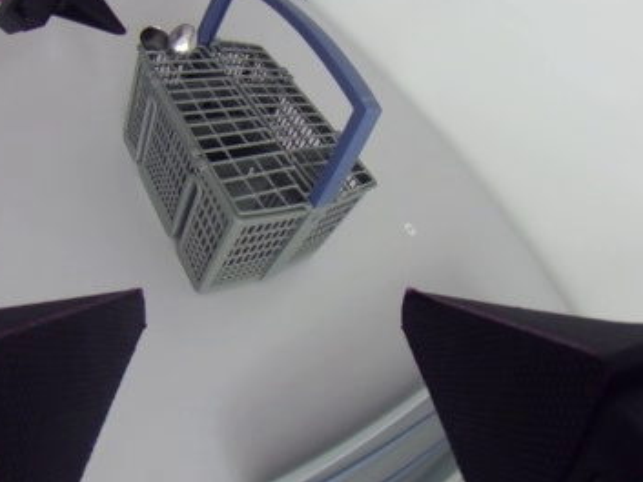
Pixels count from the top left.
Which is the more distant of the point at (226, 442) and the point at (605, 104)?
the point at (605, 104)
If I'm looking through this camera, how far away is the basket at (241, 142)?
31.5 cm
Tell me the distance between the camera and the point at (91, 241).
32.8 cm
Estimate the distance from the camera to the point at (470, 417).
8.2 cm
